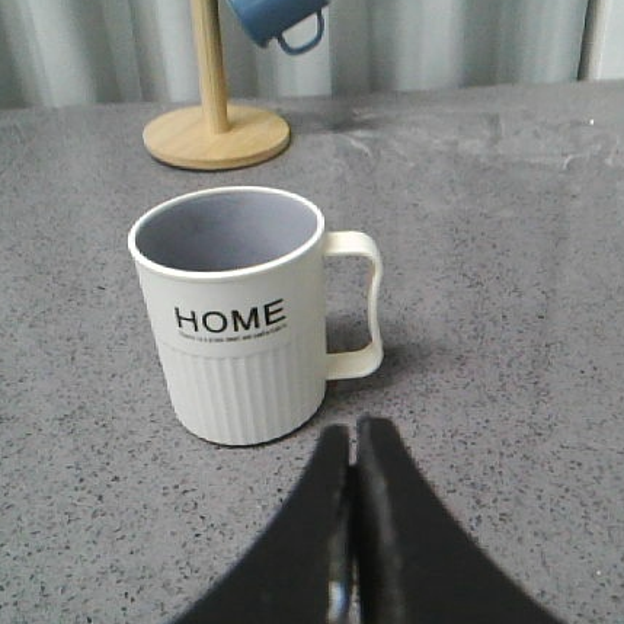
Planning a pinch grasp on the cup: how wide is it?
104 millimetres
